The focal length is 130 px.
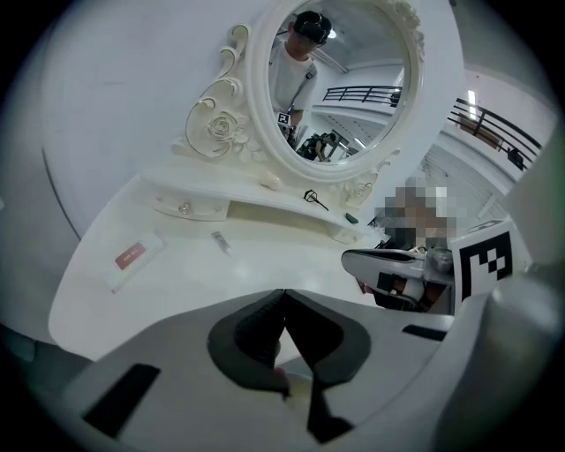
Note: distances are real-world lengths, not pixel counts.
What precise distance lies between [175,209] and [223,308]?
0.26 metres

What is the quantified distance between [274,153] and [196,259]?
30.1cm

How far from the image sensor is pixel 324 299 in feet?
0.28

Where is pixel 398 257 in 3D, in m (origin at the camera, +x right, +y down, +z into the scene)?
(0.139, 0.038, 0.128)

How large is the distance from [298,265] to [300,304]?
0.25 metres

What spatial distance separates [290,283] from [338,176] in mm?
361

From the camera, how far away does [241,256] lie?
0.27m

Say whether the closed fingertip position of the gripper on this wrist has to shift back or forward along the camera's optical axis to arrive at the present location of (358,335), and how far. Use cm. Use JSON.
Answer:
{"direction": "back", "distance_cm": 6.5}

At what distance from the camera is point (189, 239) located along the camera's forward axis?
0.23 meters

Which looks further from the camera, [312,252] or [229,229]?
[312,252]

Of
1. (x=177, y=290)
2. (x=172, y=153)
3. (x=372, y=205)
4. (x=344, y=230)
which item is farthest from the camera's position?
(x=372, y=205)

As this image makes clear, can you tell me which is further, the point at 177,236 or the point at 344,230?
the point at 344,230

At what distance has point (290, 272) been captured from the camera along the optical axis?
0.30 meters

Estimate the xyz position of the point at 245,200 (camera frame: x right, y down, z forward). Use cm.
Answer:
(-7.7, -5.2, 27.2)

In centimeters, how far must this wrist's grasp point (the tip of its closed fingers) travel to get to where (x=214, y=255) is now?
19.2

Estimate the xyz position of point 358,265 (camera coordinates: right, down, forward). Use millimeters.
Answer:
(90, 47, 142)

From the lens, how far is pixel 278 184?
1.104 feet

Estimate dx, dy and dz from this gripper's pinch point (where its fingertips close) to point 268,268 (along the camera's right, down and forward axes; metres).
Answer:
(-0.038, 0.040, 0.168)

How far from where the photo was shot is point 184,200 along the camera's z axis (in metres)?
0.23

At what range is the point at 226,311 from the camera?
0.07 m

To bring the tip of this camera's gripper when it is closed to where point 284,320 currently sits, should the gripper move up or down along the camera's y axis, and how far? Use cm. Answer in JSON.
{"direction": "down", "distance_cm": 2.6}

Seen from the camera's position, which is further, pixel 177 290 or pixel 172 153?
pixel 172 153

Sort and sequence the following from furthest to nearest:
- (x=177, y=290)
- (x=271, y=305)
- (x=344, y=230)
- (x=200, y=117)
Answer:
(x=344, y=230)
(x=200, y=117)
(x=177, y=290)
(x=271, y=305)

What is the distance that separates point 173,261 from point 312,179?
1.331 ft

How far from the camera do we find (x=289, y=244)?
0.36m

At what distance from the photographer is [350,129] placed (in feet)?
13.11

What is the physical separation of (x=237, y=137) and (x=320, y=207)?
1.017 feet
